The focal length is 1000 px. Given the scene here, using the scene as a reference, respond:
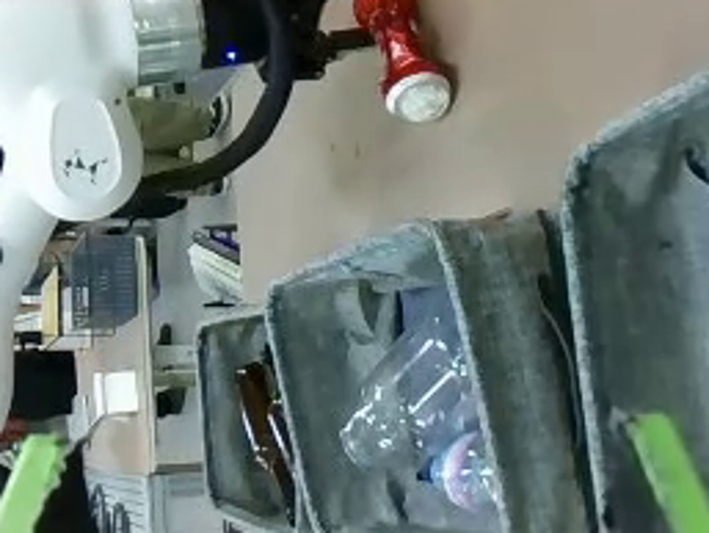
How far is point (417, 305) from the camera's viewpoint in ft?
2.64

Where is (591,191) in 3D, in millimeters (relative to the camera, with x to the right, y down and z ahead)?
(119, -36, 488)

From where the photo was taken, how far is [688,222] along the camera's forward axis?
50.5 centimetres

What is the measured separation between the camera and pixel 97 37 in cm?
67.7

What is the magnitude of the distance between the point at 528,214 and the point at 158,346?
191.6 cm

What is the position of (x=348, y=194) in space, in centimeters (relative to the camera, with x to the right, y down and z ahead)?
(-0.5, -6.8, 93.8)

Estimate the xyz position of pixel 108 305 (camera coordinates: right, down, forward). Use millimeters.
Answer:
(-634, 106, 2525)

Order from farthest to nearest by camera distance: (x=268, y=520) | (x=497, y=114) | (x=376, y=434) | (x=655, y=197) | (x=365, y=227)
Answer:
(x=268, y=520), (x=365, y=227), (x=376, y=434), (x=497, y=114), (x=655, y=197)

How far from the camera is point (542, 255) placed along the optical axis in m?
0.59

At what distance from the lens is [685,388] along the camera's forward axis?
498 mm

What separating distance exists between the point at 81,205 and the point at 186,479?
1.96 metres

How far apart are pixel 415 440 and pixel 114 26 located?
38.9cm

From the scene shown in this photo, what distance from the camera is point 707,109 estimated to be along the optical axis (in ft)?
1.42

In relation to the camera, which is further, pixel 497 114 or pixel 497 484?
pixel 497 114

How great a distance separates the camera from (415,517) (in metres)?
0.80

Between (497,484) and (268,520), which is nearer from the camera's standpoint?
(497,484)

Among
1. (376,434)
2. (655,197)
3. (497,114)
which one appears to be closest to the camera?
(655,197)

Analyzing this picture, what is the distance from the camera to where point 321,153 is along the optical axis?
1.00m

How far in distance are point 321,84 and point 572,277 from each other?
1.860ft

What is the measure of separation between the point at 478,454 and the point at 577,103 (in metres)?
0.23

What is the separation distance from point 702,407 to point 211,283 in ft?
10.17

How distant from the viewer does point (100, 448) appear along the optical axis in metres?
2.65

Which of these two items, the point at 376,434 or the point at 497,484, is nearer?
the point at 497,484
